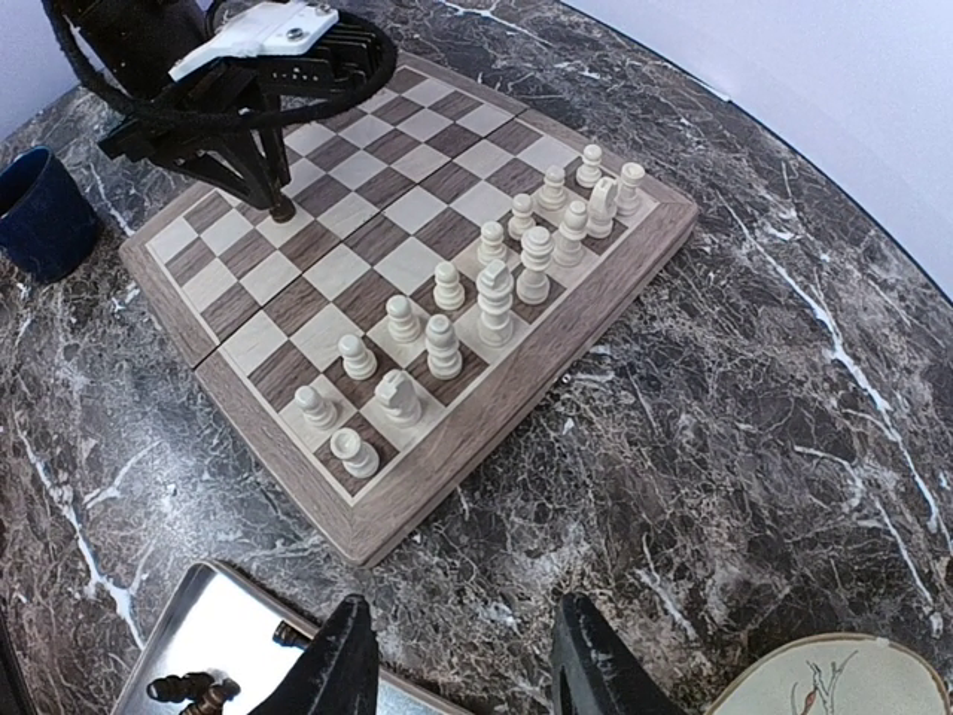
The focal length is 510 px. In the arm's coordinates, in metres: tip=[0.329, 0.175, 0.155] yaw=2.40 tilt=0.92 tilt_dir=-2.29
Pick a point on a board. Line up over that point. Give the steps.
Board: at (398, 179)
Spot straight below the gripper: (475, 609)
Error right in the picture ≈ -0.045 m
Error up in the picture ≈ 0.249 m
Picture right, in the arm's axes = (cos(yaw), sin(yaw)) = (cos(2.40), sin(2.40)) = (-0.737, 0.675)
Picture up, in the arm's axes = (-sin(yaw), cos(yaw)) = (-0.675, -0.737)
Move = error right · picture right + error up · picture up = -0.045 · (-0.737, 0.675) + 0.249 · (-0.675, -0.737) = (-0.135, -0.214) m
Goal = tip + move = (0.329, 0.175) + (-0.135, -0.214) = (0.194, -0.039) m
Distance to move = √((-0.135)² + (-0.214)²) = 0.253 m
Lined up to begin with (within 0.02 m)? 0.253 ≥ 0.02, so no
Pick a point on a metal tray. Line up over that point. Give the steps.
Metal tray: at (219, 618)
Spot straight below the gripper: (475, 609)
Error right in the picture ≈ -0.132 m
Error up in the picture ≈ -0.014 m
Picture right, in the arm's axes = (cos(yaw), sin(yaw)) = (cos(2.40), sin(2.40)) = (-0.737, 0.675)
Picture up, in the arm's axes = (-sin(yaw), cos(yaw)) = (-0.675, -0.737)
Move = error right · picture right + error up · picture up = -0.132 · (-0.737, 0.675) + (-0.014) · (-0.675, -0.737) = (0.107, -0.079) m
Goal = tip + move = (0.329, 0.175) + (0.107, -0.079) = (0.436, 0.096) m
Distance to move = √(0.107² + (-0.079)²) = 0.133 m
Lined up to begin with (within 0.02 m)? 0.133 ≥ 0.02, so no
